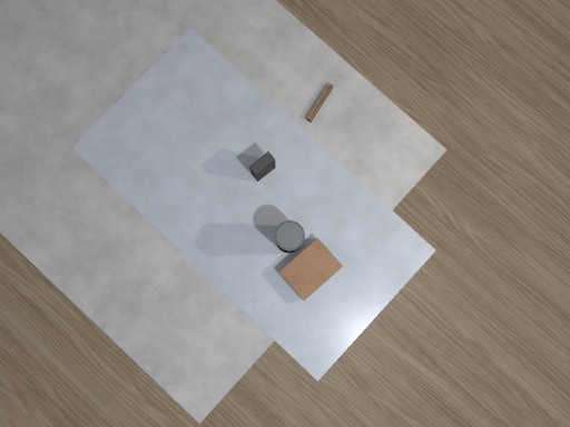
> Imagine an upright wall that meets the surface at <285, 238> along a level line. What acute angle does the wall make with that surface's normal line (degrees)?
about 1 deg
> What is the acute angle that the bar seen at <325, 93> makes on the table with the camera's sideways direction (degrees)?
about 58 deg
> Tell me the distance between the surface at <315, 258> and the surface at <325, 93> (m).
about 0.33 meters
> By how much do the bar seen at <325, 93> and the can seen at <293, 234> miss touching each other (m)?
about 0.21 meters
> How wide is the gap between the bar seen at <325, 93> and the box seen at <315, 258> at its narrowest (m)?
about 0.23 meters
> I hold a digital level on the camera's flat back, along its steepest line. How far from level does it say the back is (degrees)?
about 6 deg
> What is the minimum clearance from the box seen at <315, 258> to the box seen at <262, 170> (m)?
about 0.16 meters
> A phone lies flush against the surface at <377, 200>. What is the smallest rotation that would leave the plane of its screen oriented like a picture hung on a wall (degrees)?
about 89 deg
